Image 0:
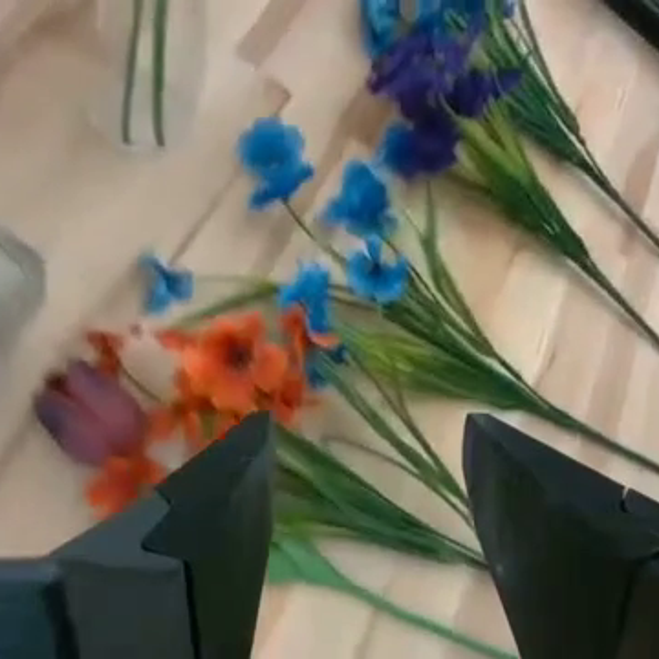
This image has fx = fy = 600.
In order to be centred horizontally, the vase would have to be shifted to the right.
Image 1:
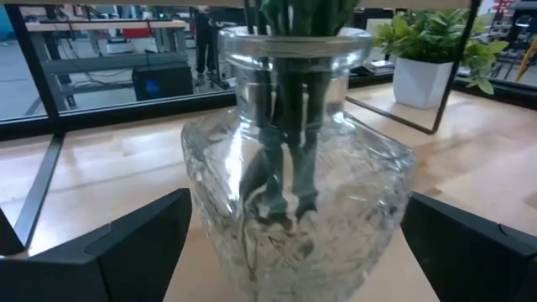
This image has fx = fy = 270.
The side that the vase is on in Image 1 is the right.
